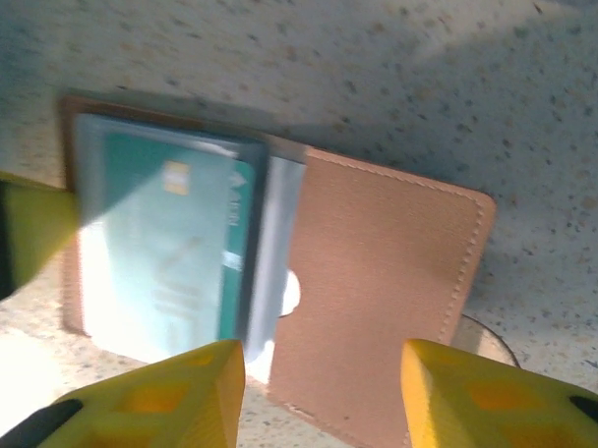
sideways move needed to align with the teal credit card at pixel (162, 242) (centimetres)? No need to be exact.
Estimate: 6 centimetres left.

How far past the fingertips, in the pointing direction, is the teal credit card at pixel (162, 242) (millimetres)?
That'd be 52 millimetres.

